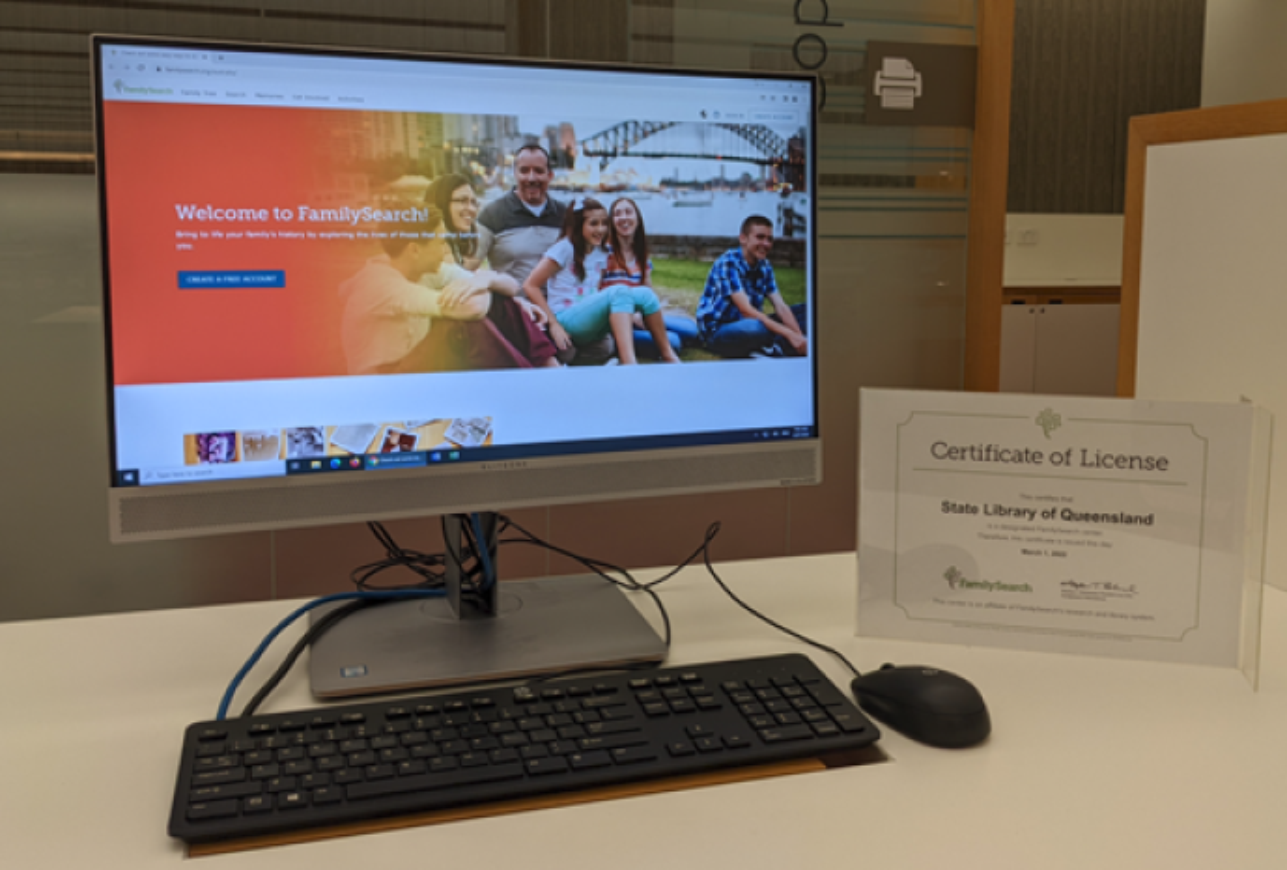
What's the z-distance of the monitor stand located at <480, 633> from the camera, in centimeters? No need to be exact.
~115 cm

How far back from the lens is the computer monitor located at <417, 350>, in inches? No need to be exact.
~44 in

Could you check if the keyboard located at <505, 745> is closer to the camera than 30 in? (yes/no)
no

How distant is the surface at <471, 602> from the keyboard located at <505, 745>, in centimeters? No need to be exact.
~25 cm

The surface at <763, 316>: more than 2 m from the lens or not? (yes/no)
no

